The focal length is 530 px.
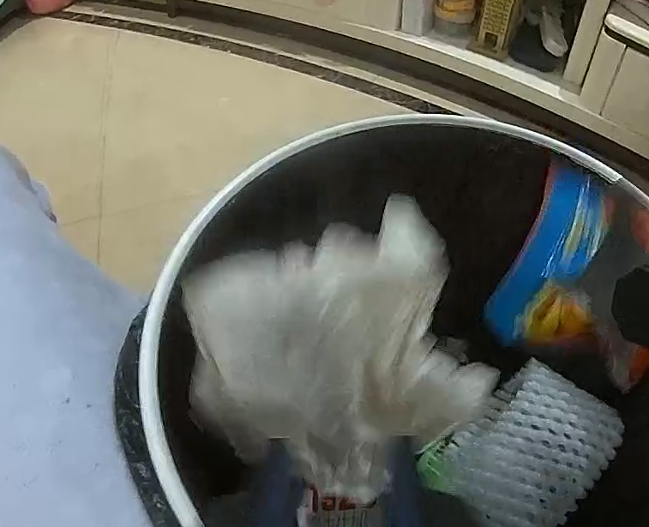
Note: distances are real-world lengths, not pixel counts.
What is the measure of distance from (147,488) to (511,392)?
0.16 m

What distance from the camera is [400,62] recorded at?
1.13 meters

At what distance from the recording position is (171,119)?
3.554 feet

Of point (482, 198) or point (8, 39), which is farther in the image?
point (8, 39)

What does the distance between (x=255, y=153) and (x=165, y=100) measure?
0.989 feet

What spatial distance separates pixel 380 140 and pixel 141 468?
149 mm

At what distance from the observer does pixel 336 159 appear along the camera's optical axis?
207mm

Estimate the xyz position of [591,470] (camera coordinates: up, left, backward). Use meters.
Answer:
(-0.086, -0.115, -0.193)

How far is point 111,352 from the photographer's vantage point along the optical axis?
0.17 m

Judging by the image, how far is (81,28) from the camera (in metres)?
1.40

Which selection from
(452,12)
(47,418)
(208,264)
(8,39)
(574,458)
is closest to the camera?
(47,418)

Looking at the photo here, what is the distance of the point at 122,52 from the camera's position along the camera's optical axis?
4.207ft

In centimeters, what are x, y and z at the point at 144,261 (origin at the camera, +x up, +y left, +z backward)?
(0.7, 30.0, -85.1)

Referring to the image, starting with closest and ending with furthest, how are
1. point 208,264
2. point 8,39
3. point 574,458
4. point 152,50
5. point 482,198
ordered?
point 208,264 < point 574,458 < point 482,198 < point 152,50 < point 8,39

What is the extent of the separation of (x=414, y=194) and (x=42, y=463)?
0.18m

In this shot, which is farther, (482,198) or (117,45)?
(117,45)

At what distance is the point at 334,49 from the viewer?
120.1cm

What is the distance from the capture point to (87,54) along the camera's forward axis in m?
1.29

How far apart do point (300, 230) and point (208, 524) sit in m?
0.14

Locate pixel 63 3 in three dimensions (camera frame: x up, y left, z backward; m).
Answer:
(0.892, 0.863, -1.467)

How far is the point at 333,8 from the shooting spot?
1098mm

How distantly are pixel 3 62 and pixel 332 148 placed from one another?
1.59 m

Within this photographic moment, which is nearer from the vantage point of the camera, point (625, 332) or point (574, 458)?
point (625, 332)
